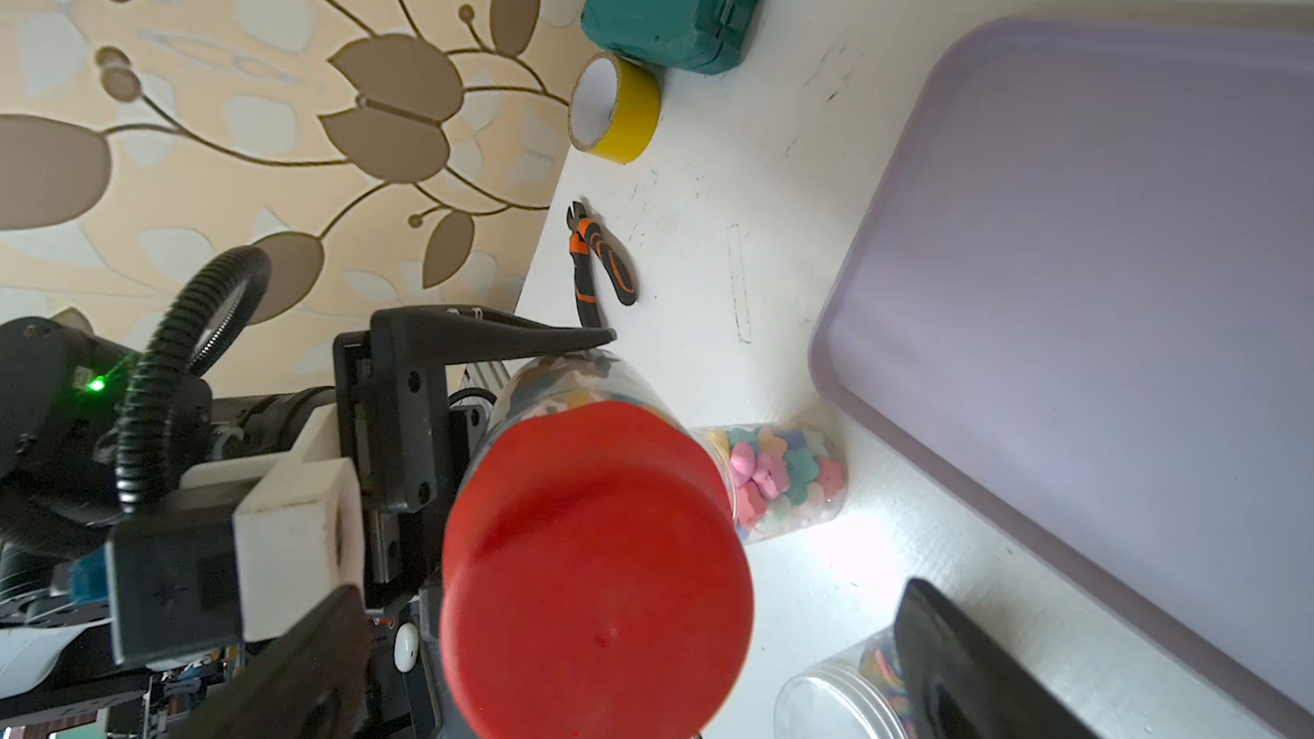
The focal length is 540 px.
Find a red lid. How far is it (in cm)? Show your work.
Location: (596, 629)
Edge pixels: (441, 629), (744, 555)
Apparent span = sqrt((744 - 441)^2 + (629 - 555)^2) = 312 px
Physical span: about 5.9 cm
Depth = focal length * physical span / apparent span = 540 * 5.9 / 312 = 10.2 cm
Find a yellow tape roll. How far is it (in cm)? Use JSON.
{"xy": [617, 99], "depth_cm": 48.3}
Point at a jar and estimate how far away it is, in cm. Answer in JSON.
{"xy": [846, 733], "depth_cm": 21.0}
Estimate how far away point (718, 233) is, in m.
0.436
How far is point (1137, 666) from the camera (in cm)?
23.0
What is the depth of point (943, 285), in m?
0.299
